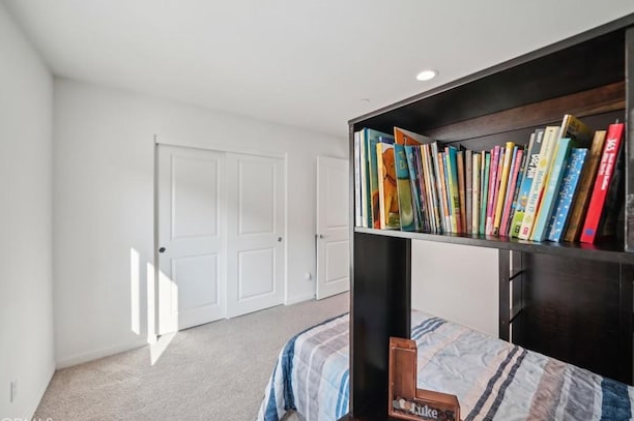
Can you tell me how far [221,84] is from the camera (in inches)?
92.1

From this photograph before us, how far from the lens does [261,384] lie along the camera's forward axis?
1.97 metres

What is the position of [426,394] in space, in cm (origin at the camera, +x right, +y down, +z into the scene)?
(33, 56, 79)

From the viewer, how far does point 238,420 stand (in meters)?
1.64

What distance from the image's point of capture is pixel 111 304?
7.85ft

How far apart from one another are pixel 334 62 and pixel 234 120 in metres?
1.55

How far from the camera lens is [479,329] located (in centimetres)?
260

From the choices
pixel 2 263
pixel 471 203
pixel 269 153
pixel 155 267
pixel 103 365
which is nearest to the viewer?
pixel 471 203

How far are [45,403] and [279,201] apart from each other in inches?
103

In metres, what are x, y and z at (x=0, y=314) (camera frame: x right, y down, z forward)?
(-1.58, 0.52, 1.31)

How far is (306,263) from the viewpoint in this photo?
374 cm

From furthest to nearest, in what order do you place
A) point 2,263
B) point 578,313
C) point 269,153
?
point 269,153 > point 578,313 > point 2,263

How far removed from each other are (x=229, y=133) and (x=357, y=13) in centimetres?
201

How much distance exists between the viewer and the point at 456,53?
1.89 m

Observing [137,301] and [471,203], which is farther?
[137,301]

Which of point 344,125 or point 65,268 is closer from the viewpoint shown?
point 65,268

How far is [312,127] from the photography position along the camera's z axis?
3.63 metres

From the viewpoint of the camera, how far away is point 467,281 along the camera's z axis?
272 centimetres

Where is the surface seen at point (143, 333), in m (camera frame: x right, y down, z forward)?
(-1.68, 1.20, 2.55)

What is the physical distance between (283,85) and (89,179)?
1.89 meters

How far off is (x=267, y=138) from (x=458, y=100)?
9.36 ft

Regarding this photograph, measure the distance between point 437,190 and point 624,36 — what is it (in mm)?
427

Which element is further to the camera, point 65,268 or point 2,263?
point 65,268
